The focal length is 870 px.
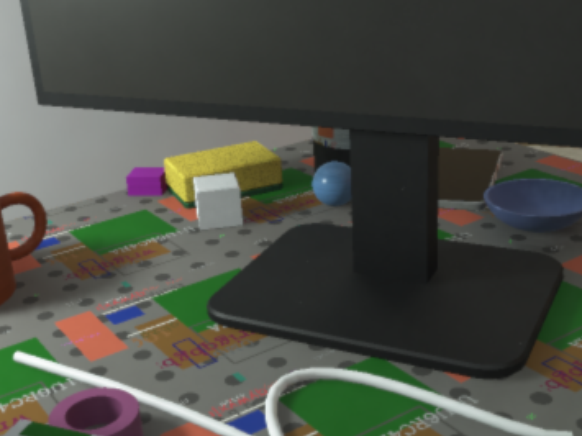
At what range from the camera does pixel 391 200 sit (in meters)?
0.600

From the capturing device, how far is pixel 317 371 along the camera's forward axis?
20.60 inches

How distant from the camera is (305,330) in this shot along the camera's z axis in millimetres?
562

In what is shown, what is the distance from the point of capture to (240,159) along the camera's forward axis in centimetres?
81.8

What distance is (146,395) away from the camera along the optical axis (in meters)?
0.507

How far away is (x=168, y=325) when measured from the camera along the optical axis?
59.8 cm

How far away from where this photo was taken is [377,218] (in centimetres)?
61.0

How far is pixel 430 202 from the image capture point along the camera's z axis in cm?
59.5

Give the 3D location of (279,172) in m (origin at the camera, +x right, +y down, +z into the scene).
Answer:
(-0.011, -0.043, 0.823)

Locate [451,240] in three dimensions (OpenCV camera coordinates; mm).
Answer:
(129, 18, 703)

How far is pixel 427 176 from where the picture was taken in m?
0.582
